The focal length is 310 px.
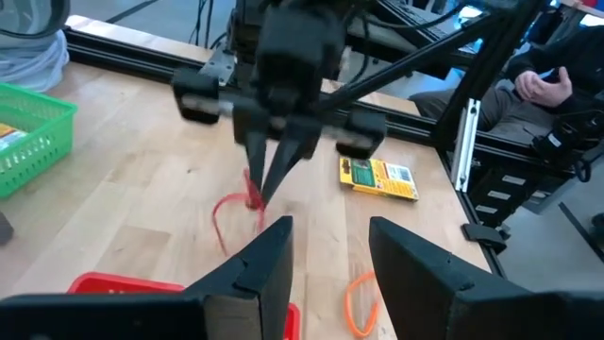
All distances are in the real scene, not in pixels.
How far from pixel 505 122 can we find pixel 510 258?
0.792 m

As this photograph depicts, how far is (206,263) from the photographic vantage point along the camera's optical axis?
0.289m

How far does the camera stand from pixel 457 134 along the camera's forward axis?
527 millimetres

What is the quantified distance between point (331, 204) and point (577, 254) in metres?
2.075

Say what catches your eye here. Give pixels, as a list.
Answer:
- thin red rubber band [254,199]

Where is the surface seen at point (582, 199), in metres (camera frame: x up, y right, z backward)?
(-0.192, 2.025, -2.200)

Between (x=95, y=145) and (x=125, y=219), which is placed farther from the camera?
(x=95, y=145)

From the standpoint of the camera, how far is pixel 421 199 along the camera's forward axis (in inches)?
17.18

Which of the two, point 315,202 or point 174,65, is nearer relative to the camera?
point 315,202

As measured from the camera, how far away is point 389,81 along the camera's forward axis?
19.04 inches

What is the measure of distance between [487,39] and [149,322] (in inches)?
21.26

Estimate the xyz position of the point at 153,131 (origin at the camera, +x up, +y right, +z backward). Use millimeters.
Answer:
(56, -203, -409)

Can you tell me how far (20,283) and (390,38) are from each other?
2.780ft

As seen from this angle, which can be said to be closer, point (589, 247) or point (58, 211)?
point (58, 211)

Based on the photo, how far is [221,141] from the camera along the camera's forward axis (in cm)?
42.9

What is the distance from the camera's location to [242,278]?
6.3 cm

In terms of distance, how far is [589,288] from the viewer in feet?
5.084

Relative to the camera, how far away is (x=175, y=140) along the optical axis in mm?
407
